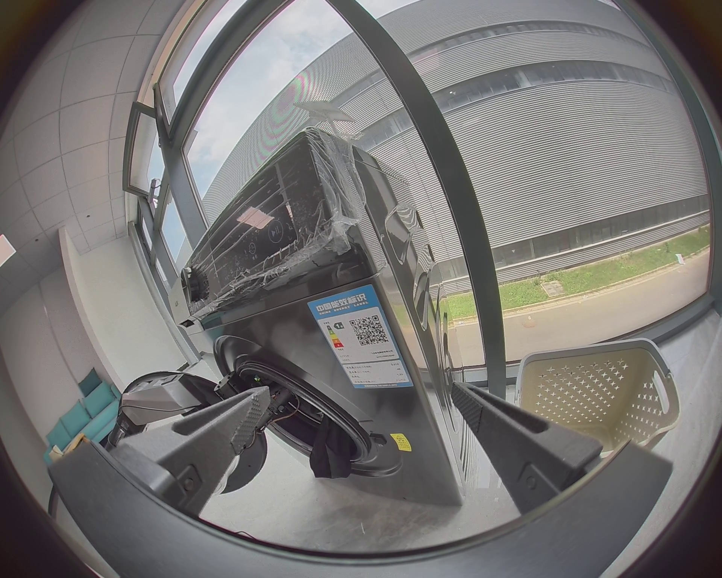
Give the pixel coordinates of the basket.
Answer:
(602, 383)

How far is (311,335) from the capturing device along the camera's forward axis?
204 mm

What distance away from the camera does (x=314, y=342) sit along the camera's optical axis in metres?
0.207

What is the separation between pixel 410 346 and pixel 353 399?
114 millimetres

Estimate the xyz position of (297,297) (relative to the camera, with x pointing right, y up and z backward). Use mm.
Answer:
(-62, -8, -187)

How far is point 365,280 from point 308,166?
9.3 cm

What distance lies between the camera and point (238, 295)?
21.0cm

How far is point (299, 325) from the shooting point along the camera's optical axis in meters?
0.204

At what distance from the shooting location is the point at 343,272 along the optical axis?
15.7 cm

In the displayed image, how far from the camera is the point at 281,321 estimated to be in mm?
212

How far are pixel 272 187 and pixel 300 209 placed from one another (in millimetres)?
36

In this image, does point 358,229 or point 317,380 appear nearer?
point 358,229

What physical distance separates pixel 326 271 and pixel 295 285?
0.133 feet

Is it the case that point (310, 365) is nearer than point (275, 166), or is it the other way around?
point (275, 166)

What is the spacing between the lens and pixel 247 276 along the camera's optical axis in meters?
0.178

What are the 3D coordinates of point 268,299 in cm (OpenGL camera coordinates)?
(-10.2, -1.1, -20.4)

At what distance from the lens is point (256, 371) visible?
294mm

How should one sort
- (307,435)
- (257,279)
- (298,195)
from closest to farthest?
(298,195)
(257,279)
(307,435)
